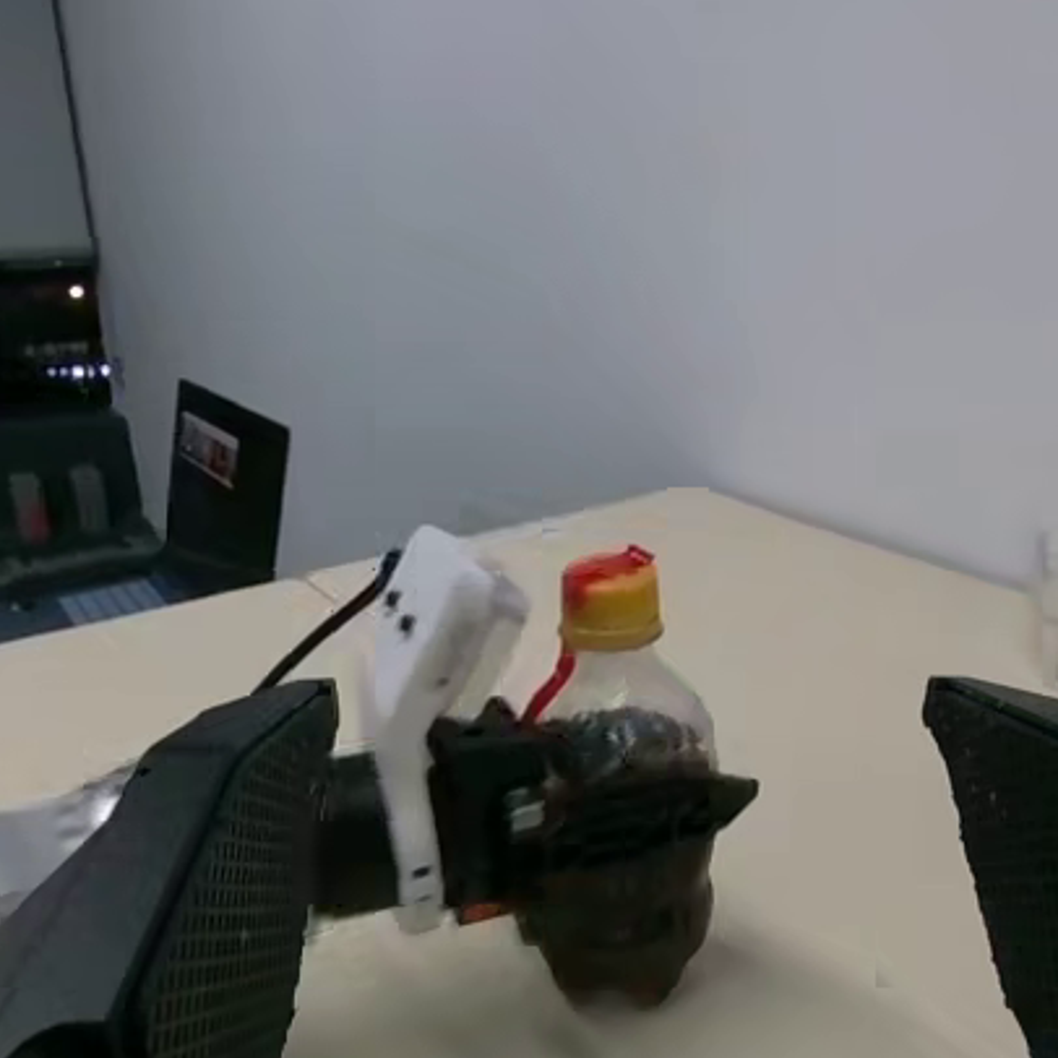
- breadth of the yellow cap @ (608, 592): 31 millimeters
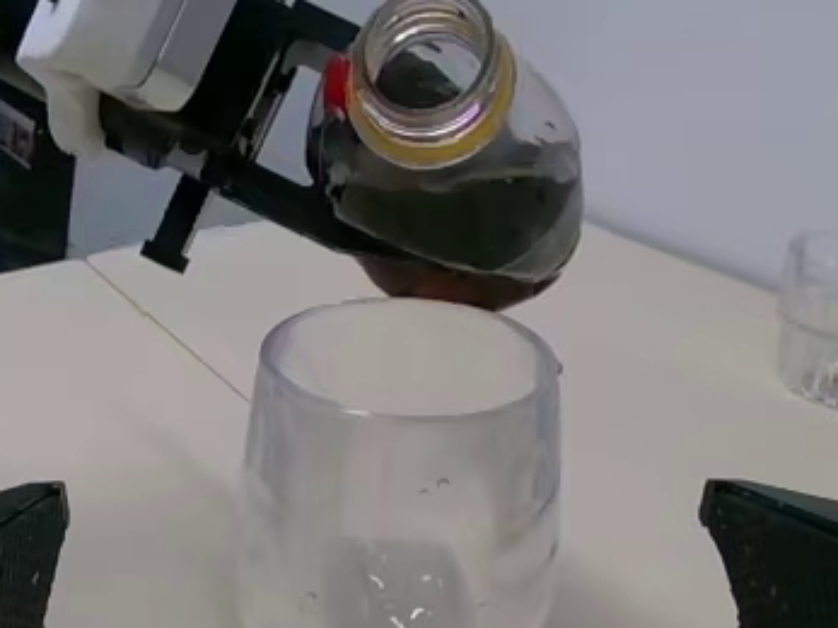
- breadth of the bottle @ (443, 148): 52 millimeters
